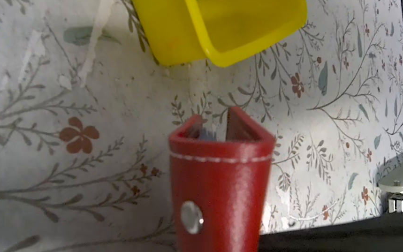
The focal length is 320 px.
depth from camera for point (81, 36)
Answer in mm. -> 132 mm.
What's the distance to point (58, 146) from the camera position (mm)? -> 120 mm.
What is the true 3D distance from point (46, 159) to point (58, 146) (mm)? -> 7 mm.
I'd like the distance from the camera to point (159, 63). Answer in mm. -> 159 mm.
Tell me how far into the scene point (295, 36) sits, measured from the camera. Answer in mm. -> 259 mm.
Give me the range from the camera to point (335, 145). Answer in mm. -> 291 mm.
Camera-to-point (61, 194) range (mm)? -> 118 mm.
